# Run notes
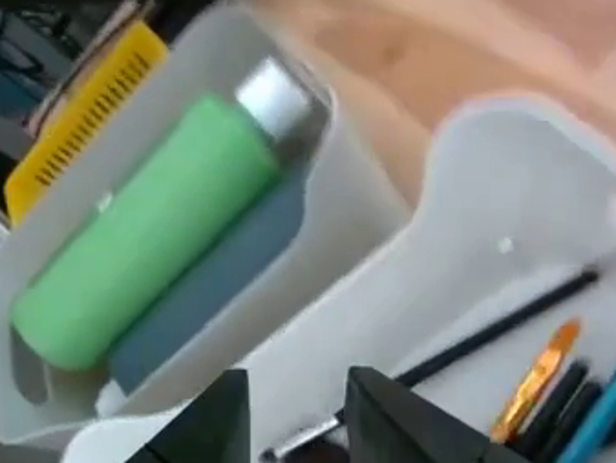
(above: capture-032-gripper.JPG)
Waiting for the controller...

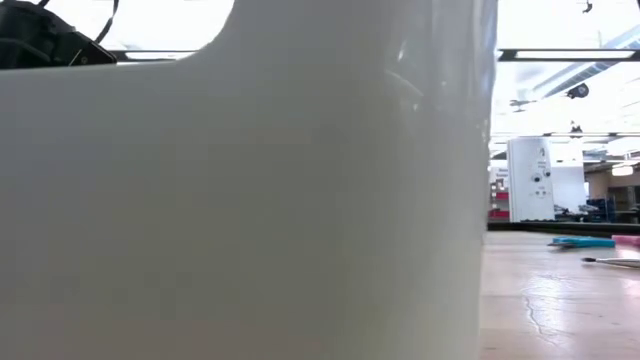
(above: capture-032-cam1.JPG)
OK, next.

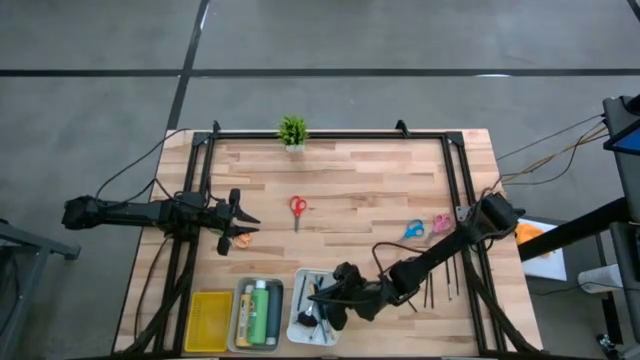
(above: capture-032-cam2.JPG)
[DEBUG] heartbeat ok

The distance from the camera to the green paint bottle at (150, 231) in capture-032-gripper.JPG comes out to 25.1 centimeters.
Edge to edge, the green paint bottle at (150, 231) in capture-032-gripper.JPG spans 4.4 centimeters.
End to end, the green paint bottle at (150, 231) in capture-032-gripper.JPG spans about 16.0 centimeters.
